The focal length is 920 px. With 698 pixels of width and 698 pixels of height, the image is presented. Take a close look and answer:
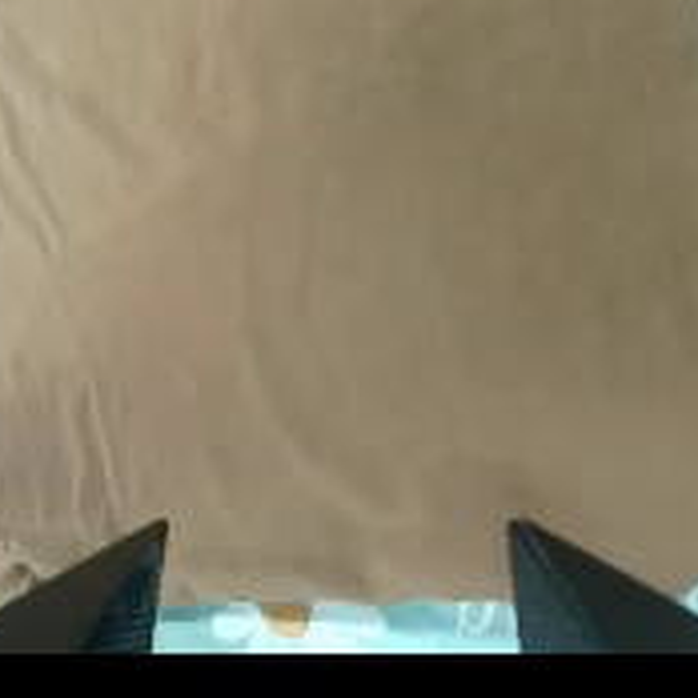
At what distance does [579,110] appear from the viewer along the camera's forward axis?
233 millimetres

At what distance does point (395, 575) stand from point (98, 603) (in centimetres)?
17.5

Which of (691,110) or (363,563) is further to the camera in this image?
(363,563)

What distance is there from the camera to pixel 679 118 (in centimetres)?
21.5

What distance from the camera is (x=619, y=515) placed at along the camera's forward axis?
0.243 m

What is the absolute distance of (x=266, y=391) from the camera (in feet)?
1.103

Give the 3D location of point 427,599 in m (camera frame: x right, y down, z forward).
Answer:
(0.026, 0.084, 0.305)

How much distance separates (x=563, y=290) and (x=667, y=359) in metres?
0.033

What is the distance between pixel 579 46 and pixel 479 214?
0.170ft

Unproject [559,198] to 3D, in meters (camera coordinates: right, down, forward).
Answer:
(0.055, -0.039, 0.241)

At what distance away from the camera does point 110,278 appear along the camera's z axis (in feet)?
1.300

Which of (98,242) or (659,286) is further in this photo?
(98,242)

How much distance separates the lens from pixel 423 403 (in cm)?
28.5

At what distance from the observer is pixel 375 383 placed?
0.298 metres

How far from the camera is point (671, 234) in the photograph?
8.72 inches

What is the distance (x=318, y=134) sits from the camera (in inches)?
11.80

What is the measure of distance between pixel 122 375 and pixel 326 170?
0.155 metres

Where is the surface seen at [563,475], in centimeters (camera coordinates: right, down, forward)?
(5.9, 3.5, 25.4)

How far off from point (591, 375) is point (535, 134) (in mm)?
65

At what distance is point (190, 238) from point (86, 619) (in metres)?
0.227
